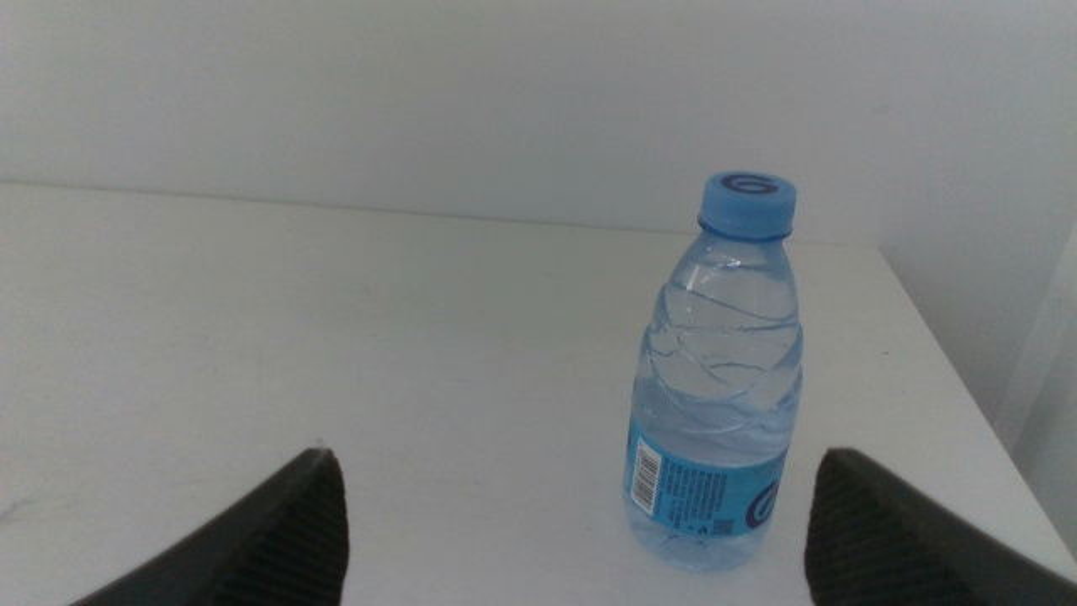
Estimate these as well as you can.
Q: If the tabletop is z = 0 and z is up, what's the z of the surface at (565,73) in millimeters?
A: 119 mm.
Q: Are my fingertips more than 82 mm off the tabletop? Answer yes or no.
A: Yes.
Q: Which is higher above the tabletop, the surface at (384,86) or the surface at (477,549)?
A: The surface at (384,86).
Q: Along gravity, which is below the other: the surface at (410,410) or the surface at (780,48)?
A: The surface at (410,410).
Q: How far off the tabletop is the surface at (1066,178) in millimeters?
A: 73 mm.
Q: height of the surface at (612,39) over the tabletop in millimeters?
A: 145 mm.
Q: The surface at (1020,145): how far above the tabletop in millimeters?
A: 94 mm.
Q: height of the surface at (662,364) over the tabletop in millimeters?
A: 96 mm.
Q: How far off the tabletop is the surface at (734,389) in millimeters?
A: 96 mm.
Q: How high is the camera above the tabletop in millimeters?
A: 250 mm.
